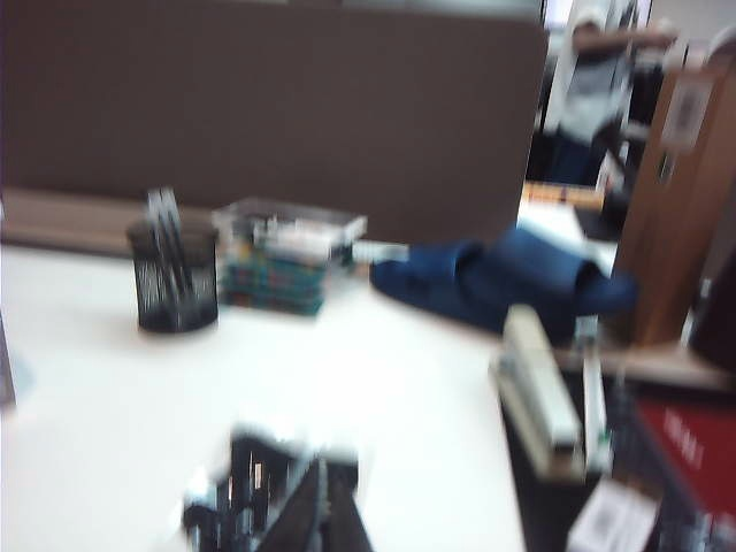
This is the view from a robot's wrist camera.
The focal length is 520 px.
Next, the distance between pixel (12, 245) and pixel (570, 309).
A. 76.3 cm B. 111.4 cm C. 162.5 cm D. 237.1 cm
A

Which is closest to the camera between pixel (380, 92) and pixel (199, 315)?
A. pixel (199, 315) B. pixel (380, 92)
A

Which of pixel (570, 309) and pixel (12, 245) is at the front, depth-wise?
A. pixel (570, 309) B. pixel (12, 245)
A

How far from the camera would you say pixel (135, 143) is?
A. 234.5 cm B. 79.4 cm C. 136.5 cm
B

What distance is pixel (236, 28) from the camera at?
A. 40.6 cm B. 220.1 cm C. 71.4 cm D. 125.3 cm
C

